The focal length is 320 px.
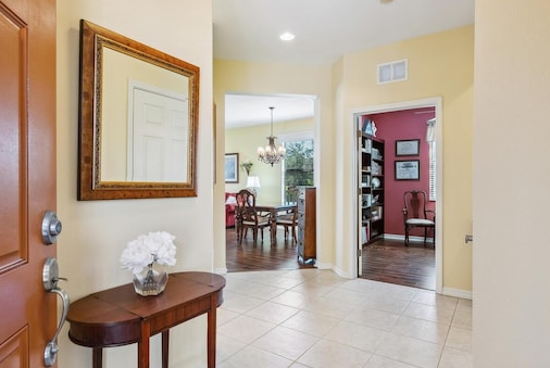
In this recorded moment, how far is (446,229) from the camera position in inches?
140

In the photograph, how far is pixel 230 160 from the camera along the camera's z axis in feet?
30.1

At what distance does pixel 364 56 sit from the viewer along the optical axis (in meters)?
3.98

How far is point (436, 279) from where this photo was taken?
141 inches

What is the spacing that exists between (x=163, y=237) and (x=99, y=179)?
40 centimetres

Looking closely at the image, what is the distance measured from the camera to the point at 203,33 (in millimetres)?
1982

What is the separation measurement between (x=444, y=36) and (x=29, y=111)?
12.9ft

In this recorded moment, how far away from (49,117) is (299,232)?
4221 millimetres

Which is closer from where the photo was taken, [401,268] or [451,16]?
[451,16]

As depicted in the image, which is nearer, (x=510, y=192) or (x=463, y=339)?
(x=510, y=192)

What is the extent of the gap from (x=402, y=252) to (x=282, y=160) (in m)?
3.35

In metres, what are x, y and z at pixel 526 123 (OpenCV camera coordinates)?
(0.79, -0.19, 1.02)

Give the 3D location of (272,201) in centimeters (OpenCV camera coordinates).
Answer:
(-8, 47, 861)

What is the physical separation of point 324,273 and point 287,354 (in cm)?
211

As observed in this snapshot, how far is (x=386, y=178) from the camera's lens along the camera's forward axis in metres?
7.06

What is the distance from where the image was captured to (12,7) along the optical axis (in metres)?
0.73

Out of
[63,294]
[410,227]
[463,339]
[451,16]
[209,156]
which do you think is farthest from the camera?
[410,227]

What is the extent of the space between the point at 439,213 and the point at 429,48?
1844mm

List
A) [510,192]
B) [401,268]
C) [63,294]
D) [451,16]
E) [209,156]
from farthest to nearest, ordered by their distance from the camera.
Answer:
[401,268]
[451,16]
[209,156]
[510,192]
[63,294]

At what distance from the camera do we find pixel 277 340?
2502 millimetres

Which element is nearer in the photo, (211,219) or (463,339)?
(211,219)

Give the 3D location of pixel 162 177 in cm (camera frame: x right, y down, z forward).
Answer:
(-61, -3, 175)

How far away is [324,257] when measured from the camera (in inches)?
178
